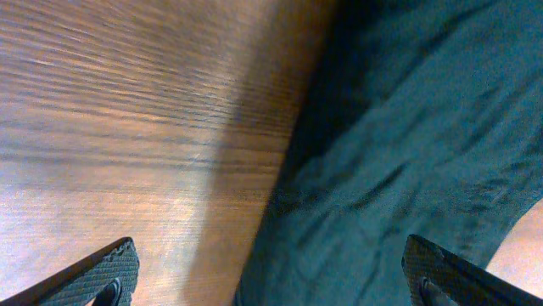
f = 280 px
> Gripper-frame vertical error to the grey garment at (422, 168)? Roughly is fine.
Move 0.03 m down.
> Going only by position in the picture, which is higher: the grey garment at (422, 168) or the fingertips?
The grey garment at (422, 168) is higher in the picture.
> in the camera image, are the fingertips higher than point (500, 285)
Yes.
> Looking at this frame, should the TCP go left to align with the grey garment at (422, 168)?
no
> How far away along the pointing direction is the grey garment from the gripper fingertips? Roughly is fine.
The grey garment is 0.11 m ahead.
